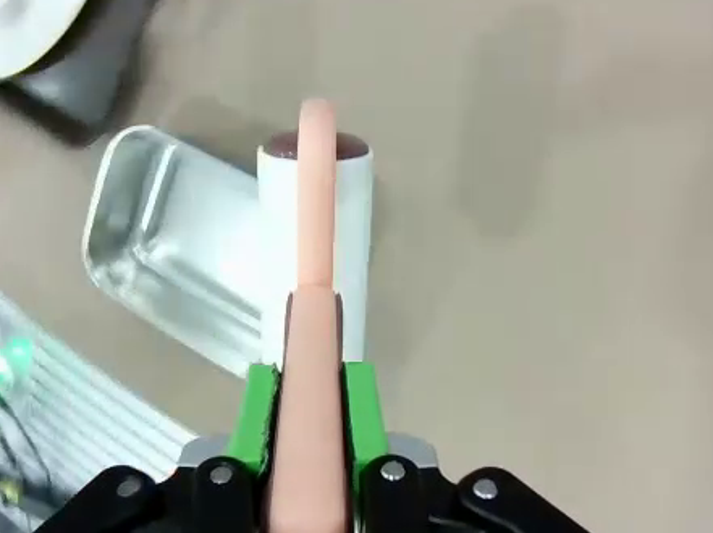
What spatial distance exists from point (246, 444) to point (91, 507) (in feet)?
0.12

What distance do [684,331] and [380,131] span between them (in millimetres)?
252

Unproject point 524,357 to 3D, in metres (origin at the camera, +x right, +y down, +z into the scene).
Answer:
(0.117, 0.064, 0.395)

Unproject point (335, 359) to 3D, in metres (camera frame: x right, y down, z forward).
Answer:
(-0.005, 0.024, 0.148)

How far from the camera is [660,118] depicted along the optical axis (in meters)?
0.34

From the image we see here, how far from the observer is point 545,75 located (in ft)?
1.15

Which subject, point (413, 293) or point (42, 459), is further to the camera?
point (42, 459)

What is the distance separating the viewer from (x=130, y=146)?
398 mm

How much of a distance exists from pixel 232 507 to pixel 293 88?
348 millimetres

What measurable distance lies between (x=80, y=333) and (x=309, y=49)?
33.5 cm

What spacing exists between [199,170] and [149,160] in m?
0.04

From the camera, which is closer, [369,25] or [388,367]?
[369,25]

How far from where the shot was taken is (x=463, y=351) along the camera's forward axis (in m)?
0.41

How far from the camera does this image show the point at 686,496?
379 millimetres

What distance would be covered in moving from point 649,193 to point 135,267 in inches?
15.17

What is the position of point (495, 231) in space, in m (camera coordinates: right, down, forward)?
(0.093, -0.023, 0.383)

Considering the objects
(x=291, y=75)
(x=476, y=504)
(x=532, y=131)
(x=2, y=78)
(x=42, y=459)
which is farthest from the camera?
(x=42, y=459)

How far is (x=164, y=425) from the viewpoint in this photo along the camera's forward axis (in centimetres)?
68.9

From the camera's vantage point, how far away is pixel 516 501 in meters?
0.10

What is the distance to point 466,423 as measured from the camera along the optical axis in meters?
0.42

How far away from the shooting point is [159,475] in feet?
2.34

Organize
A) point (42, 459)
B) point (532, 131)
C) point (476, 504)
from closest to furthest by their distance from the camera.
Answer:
point (476, 504)
point (532, 131)
point (42, 459)

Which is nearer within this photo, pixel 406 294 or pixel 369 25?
pixel 369 25
